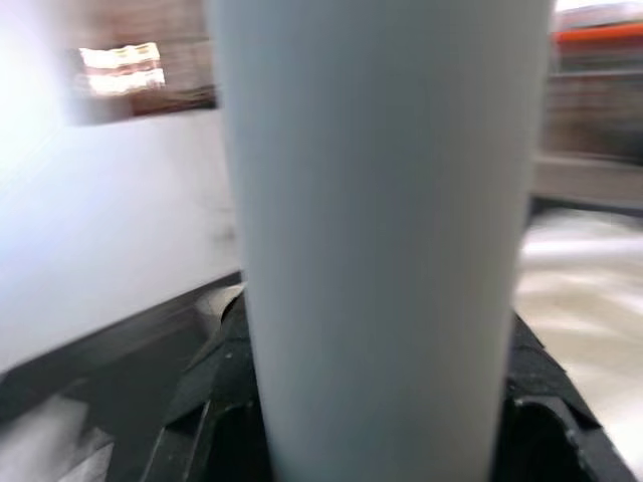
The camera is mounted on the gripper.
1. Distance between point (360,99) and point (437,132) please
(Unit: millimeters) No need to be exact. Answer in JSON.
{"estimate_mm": 10}
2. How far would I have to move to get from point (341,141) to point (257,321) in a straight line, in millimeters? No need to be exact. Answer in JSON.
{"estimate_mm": 28}
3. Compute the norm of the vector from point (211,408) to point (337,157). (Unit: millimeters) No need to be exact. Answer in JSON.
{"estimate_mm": 39}
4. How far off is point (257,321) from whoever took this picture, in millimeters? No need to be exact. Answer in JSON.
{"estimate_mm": 58}
